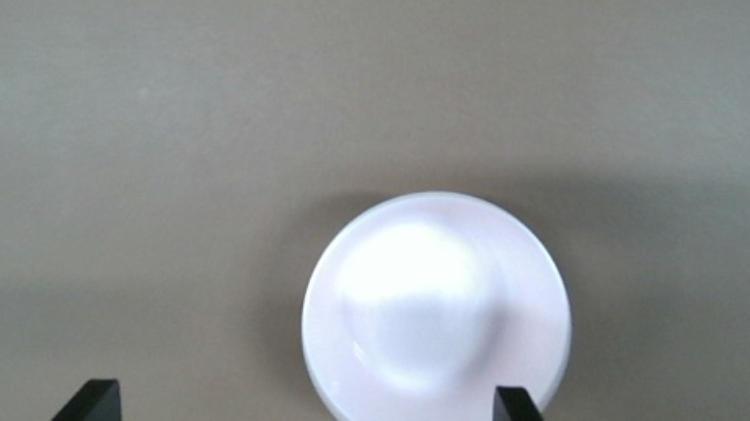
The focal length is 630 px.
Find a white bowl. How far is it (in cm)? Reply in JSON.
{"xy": [434, 305], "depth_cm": 31.3}
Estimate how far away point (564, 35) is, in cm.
31.7
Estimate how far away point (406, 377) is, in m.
0.31
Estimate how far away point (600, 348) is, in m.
0.32
